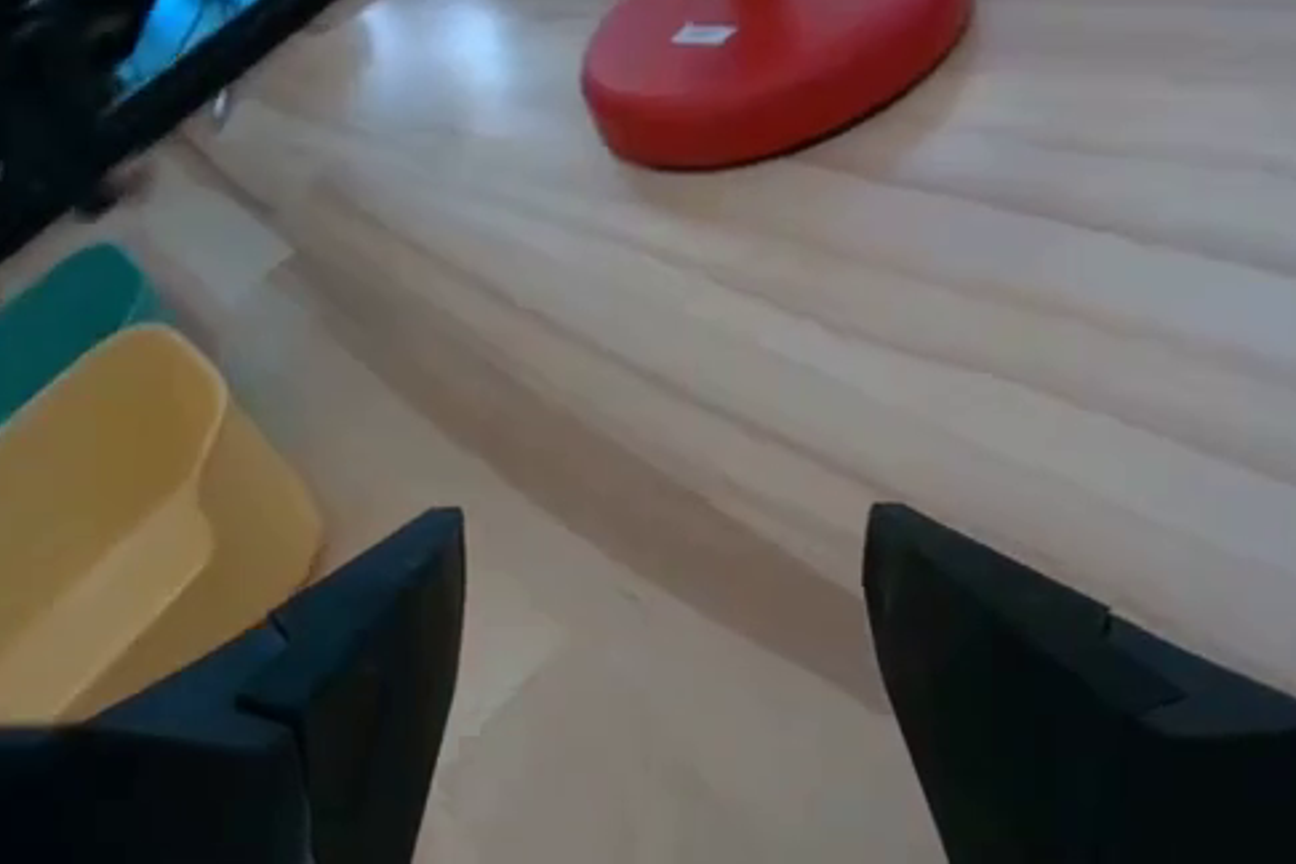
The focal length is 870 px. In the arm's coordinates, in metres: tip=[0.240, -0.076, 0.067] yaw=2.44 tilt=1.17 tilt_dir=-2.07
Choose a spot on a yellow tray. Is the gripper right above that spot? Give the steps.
Yellow tray: pixel (9, 574)
Spot straight below the gripper: (824, 765)
Error right in the picture: about -0.239 m
Error up in the picture: about 0.086 m
Picture right, in the arm's axes = (cos(yaw), sin(yaw)) = (cos(2.44), sin(2.44)) = (-0.764, 0.645)
Picture up, in the arm's axes = (-sin(yaw), cos(yaw)) = (-0.645, -0.764)
Move = error right * picture right + error up * picture up = -0.239 * (-0.764, 0.645) + 0.086 * (-0.645, -0.764) = (0.127, -0.220) m
New position = tip + move = (0.240, -0.076) + (0.127, -0.220) = (0.367, -0.296) m
Length of the move = sqrt(0.127^2 + (-0.220)^2) = 0.254 m
Lined up (within 0.02 m)? 0.254 >= 0.02, so no
